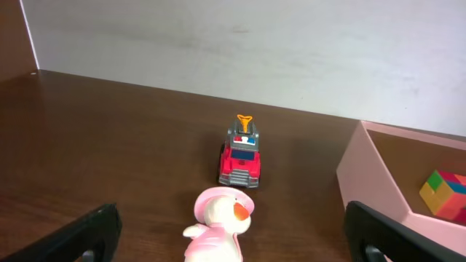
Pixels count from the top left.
[request] Which do the jaws come closer to, the truck or the pink-hatted duck toy?
[reply] the pink-hatted duck toy
[request] Along the line the hand is pointing, how far ahead of the fingertips does the cube @ [442, 192] lie? Round it.
[reply] 19 centimetres
[request] Sideways, where's the cube @ [442, 192] compared to the fingertips? Round it.
[reply] right by 30 centimetres
